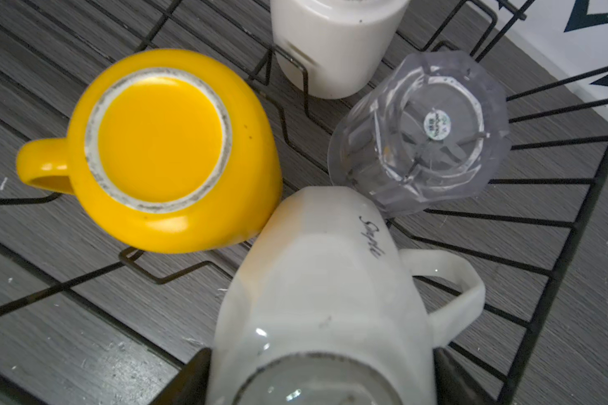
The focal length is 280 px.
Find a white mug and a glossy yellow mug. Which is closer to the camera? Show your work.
White mug: at (328, 337), depth ≈ 6.5 cm
Glossy yellow mug: at (165, 161), depth ≈ 9.6 cm
Depths: 6.5 < 9.6
Closer to the camera: white mug
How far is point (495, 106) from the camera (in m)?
0.13
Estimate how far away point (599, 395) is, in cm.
24.6
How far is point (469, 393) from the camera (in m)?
0.07
